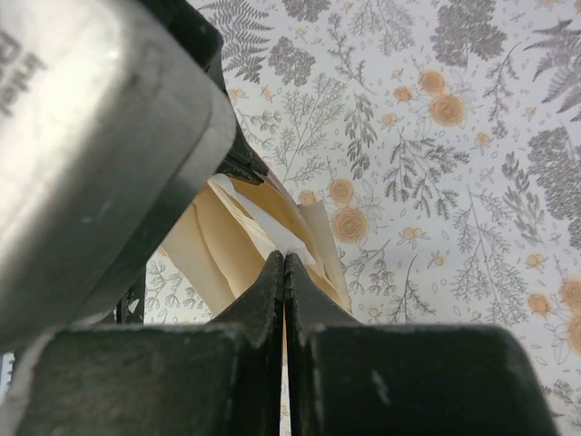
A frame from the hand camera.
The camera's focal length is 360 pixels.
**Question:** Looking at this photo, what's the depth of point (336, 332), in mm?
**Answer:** Somewhere near 34 millimeters.

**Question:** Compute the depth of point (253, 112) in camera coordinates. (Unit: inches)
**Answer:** It's about 17.1 inches away.

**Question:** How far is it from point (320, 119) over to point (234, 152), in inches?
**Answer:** Somewhere around 11.3 inches.

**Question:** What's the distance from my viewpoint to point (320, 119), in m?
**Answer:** It's roughly 0.426 meters from the lens.

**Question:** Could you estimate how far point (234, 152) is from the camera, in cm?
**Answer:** 16.2 centimeters.

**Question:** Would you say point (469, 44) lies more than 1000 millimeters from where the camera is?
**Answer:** no

